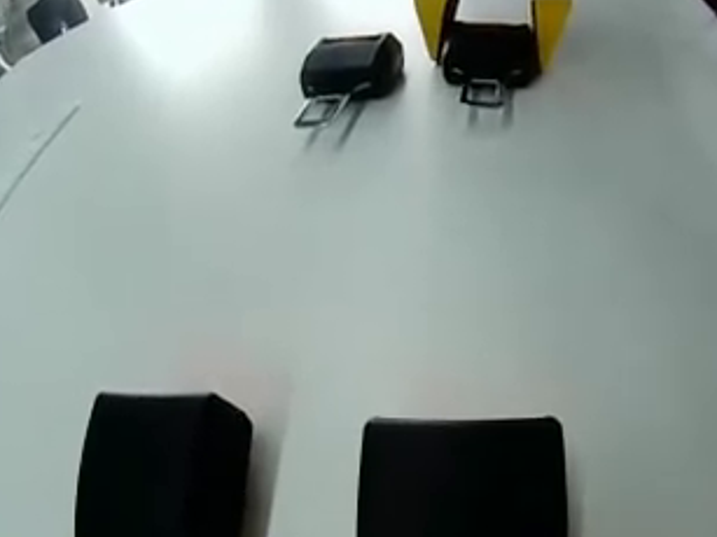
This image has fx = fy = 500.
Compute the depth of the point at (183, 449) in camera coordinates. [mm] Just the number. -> 128
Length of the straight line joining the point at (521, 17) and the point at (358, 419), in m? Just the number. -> 0.314
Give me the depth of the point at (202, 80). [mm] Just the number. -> 344
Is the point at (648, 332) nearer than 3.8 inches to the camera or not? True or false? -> false
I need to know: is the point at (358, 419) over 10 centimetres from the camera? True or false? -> true
